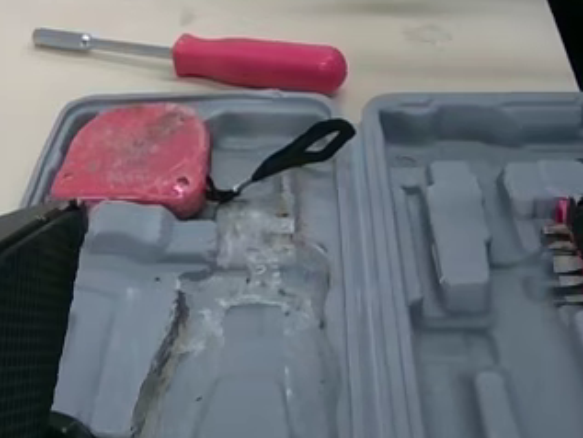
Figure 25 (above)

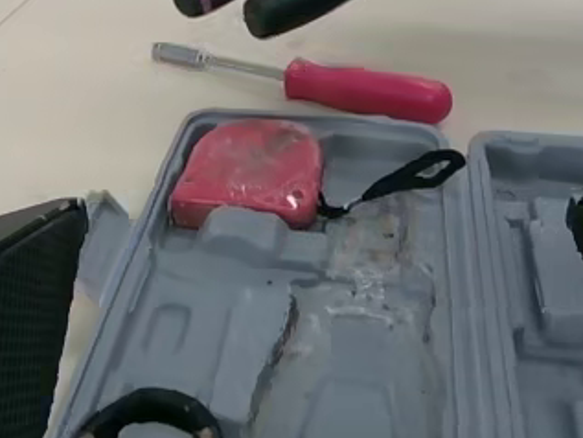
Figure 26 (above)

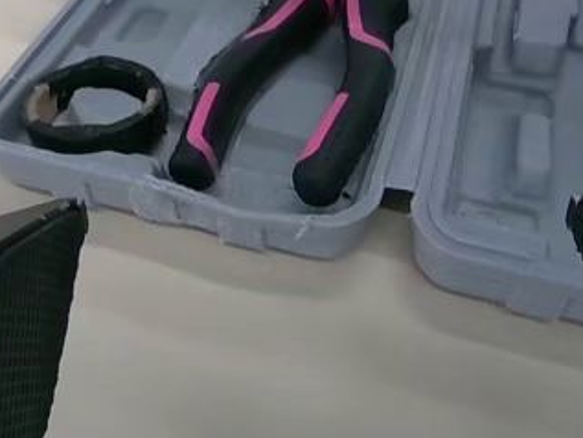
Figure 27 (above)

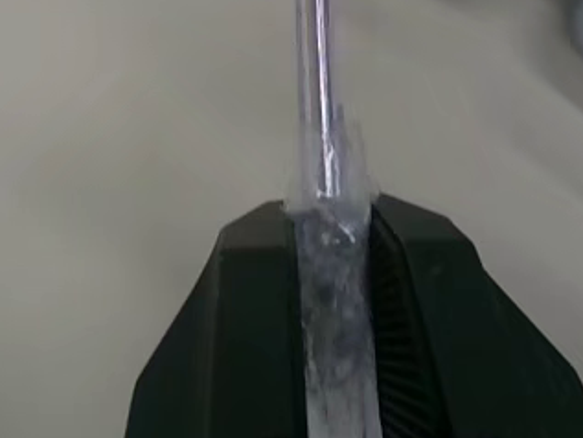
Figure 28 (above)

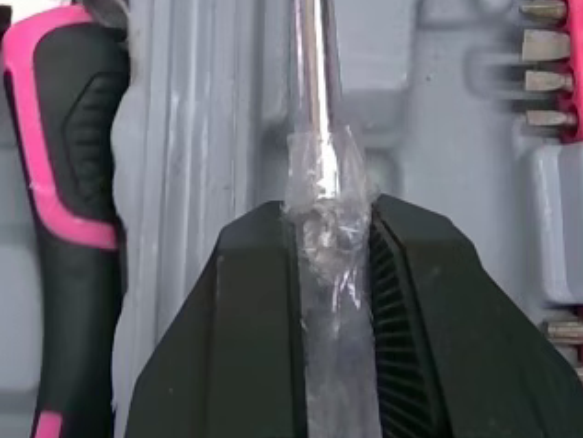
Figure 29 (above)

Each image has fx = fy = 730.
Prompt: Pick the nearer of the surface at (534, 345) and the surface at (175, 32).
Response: surface at (534, 345)

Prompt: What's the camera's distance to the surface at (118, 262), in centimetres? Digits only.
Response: 12.1

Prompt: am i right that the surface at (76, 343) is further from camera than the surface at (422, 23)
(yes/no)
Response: no

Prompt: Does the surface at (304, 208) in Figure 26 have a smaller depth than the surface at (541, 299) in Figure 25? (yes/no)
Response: no

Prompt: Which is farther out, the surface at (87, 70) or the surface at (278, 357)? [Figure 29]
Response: surface at (87, 70)

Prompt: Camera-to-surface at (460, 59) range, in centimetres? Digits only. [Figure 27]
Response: 22.1

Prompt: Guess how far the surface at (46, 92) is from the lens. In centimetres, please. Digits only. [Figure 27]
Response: 21.5

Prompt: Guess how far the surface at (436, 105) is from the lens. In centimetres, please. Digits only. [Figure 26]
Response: 35.1

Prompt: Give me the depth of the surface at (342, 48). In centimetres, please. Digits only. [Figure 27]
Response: 24.2

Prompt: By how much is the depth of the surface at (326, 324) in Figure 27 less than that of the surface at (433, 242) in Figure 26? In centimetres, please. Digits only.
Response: 9.2

